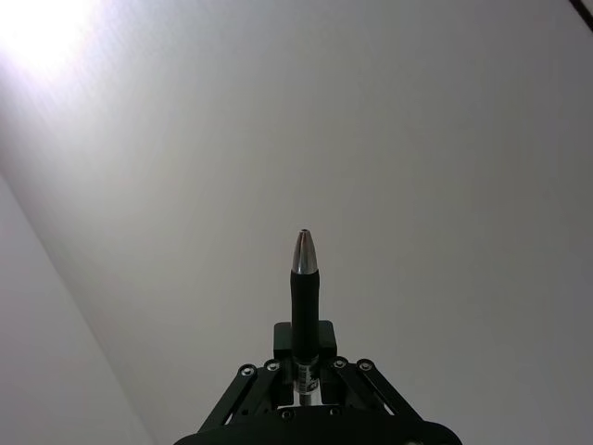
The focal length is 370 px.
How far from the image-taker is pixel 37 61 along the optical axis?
583 mm

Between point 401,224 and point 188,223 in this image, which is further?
point 188,223

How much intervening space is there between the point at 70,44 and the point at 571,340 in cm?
67.6

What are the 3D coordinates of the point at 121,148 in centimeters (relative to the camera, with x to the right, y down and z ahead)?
(-24.9, -10.7, 52.4)

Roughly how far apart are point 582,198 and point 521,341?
123 mm

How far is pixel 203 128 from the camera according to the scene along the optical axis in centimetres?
41.6

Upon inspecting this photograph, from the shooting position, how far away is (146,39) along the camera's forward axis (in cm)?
42.5

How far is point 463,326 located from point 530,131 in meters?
0.168

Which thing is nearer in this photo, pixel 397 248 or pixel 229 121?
pixel 397 248

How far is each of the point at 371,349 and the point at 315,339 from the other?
25.6cm

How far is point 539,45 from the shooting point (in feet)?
0.751

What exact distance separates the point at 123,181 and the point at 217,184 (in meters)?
0.207

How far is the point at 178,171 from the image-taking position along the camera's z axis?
466 mm

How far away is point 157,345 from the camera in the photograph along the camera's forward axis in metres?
0.651

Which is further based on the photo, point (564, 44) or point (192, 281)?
point (192, 281)

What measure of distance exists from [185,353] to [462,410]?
431 mm

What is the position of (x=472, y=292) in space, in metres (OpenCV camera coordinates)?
(0.147, 0.058, 0.302)

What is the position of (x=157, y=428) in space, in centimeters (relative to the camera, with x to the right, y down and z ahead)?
(-29.3, 44.2, 77.6)

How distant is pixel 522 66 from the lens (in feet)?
0.777

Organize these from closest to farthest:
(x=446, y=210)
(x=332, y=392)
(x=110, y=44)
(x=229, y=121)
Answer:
(x=332, y=392) < (x=446, y=210) < (x=229, y=121) < (x=110, y=44)

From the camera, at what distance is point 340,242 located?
1.176 ft

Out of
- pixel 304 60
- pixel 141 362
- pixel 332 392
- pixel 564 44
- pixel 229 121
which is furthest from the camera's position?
pixel 141 362

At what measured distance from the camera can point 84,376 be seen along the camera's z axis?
0.832m
